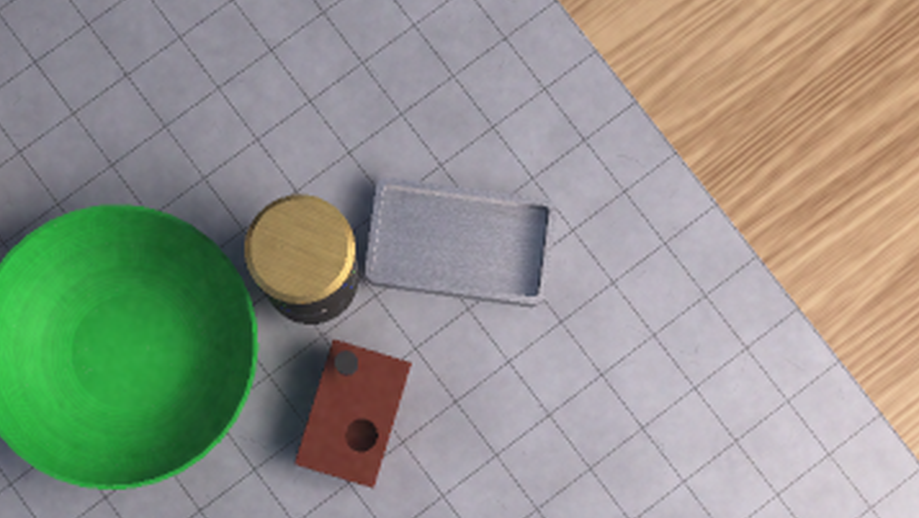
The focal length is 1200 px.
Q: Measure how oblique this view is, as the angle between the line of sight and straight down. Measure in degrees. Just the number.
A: 10
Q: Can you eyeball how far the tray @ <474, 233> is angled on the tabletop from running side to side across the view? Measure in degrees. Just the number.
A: 7
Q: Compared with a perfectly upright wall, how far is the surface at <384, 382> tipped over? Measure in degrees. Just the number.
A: 90
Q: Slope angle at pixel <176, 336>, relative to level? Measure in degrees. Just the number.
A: 1
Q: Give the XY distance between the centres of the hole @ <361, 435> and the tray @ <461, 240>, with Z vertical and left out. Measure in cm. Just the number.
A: 14.9
